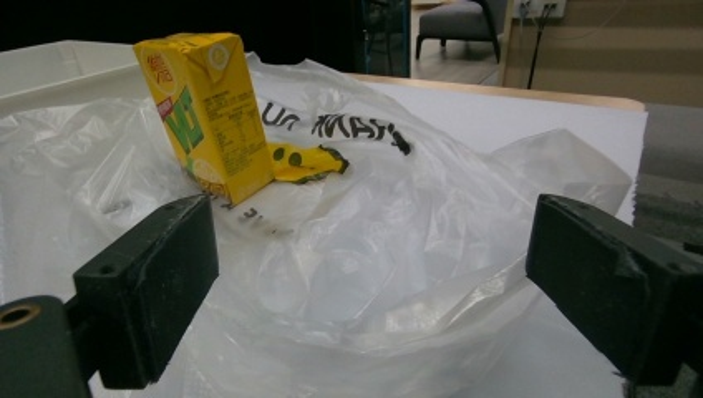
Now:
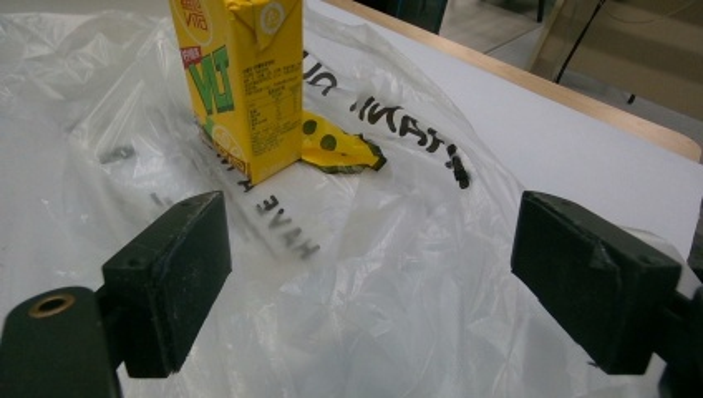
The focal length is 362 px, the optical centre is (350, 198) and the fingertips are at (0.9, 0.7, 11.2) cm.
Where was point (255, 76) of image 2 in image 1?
[215, 105]
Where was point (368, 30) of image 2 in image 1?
[309, 63]
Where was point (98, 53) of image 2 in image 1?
[94, 131]
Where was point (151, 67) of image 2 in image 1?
[138, 133]
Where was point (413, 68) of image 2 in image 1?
[349, 80]
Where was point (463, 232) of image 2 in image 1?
[417, 192]
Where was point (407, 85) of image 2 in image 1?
[346, 93]
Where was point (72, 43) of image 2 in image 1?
[72, 126]
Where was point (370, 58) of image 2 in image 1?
[314, 83]
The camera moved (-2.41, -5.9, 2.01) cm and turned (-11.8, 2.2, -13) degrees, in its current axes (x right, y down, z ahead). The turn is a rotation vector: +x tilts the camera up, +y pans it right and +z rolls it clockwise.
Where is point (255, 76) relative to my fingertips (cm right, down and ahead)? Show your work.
Same point in image 1: (215, 105)
Lens distortion: small
Corrected for the turn = (215, 105) rotated by (11.8, -2.2, 13) degrees = (222, -16)
Parallax in y = -16 - 76 = -92 px
Pixels from centre = -16 - 198 = -214 px
Depth = (focal length * move down - pixels from centre * move ahead) / parallax = (362 * (-5.9) - (-214) * 2.01) / (-92) = (-2135.8 - (-430.14)) / (-92) = -1705.66 / (-92) = 18.5 cm
Right of the camera = (x - centre x) * depth / focal length = (255 - 350) * 18.5 / 362 = -4.9 cm
Down from the camera = (y - centre y) * depth / focal length = (76 - 198) * 18.5 / 362 = -6.2 cm
Offset = (right, down, depth) - fingertips = (-4.9, -6.2, 18.5) - (0.9, 0.7, 11.2) = (-5.8, -6.9, 7.3) cm
Between the fingers? no
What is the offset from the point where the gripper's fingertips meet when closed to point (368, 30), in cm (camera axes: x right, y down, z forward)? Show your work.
Same point in image 1: (309, 63)
Lens distortion: small
Corrected for the turn = (309, 63) rotated by (11.8, -2.2, 13) degrees = (334, -39)
Parallax in y = -39 - 30 = -69 px
Pixels from centre = -39 - 198 = -237 px
Depth = (focal length * move down - pixels from centre * move ahead) / parallax = (362 * (-5.9) - (-237) * 2.01) / (-69) = (-2135.8 - (-476.37)) / (-69) = -1659.43 / (-69) = 24.0 cm
Right of the camera = (x - centre x) * depth / focal length = (368 - 350) * 24.0 / 362 = 1.2 cm
Down from the camera = (y - centre y) * depth / focal length = (30 - 198) * 24.0 / 362 = -11.1 cm
Offset = (right, down, depth) - fingertips = (1.2, -11.1, 24.0) - (0.9, 0.7, 11.2) = (0.3, -11.8, 12.8) cm
Between the fingers? no
